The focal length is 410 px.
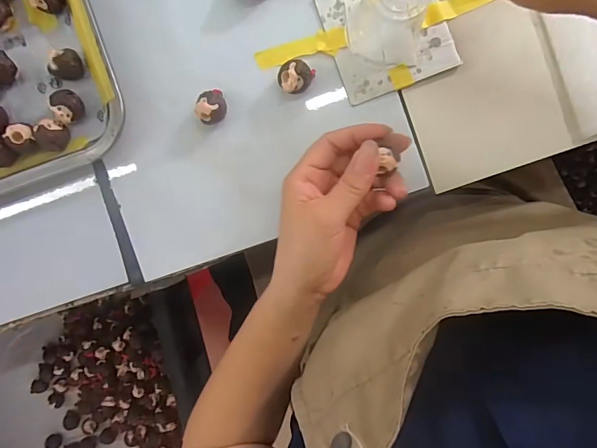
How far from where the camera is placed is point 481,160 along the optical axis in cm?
34.0

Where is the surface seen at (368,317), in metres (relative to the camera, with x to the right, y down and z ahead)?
(0.047, 0.063, 0.280)

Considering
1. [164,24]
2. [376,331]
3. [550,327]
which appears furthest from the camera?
[164,24]

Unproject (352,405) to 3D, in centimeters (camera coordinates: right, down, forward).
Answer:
(3.1, 10.5, 24.0)

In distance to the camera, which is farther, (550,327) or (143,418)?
(143,418)

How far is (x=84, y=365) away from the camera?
0.629 m

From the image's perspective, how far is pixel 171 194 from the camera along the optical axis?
0.345 m

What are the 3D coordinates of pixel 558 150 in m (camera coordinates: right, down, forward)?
(0.205, -0.059, 0.331)

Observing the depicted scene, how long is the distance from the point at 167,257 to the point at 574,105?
347 mm

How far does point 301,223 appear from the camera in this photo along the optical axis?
0.278 metres

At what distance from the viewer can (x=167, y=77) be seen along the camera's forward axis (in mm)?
328

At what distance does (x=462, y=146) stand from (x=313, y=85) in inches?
5.18

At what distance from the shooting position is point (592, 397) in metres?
0.194

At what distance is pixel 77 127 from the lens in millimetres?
337

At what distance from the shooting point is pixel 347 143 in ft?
0.948

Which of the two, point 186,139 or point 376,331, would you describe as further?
point 186,139

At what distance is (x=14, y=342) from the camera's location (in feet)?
2.181

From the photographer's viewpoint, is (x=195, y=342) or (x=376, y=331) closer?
(x=376, y=331)

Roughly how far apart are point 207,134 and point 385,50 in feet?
0.518

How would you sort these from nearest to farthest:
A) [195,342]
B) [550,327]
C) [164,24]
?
[550,327] < [164,24] < [195,342]

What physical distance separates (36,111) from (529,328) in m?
0.396

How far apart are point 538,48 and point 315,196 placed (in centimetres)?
21.4

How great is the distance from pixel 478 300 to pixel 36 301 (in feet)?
1.332
